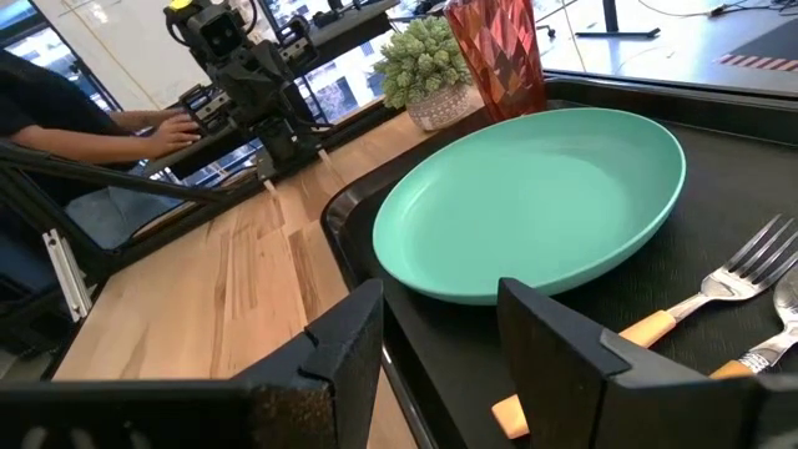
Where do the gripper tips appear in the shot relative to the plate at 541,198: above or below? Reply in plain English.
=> The gripper tips appear below the plate at 541,198 in the shot.
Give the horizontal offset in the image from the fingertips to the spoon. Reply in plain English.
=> Compared with the fingertips, the spoon sits off to the side by 16.1 cm to the right.
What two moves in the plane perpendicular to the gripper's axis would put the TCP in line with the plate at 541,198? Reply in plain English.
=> The in-plane displacement from the gripper axis to the plate at 541,198 amounts to 11.1 cm to the right and 5.1 cm down.
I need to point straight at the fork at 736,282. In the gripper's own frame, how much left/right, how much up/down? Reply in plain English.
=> The sideways and vertical offset from the gripper's axis to the fork at 736,282 is 17.8 cm to the right and 5.6 cm down.
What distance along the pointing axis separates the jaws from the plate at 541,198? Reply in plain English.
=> Along where the gripper points, the separation between its tips and the plate is 25.6 cm.
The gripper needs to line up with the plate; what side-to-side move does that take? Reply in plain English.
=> For the fingers to line up with the plate, the hand should shift 11.1 cm to the right.
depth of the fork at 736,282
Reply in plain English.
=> The fork at 736,282 lies at roughly 23.0 cm from the camera.
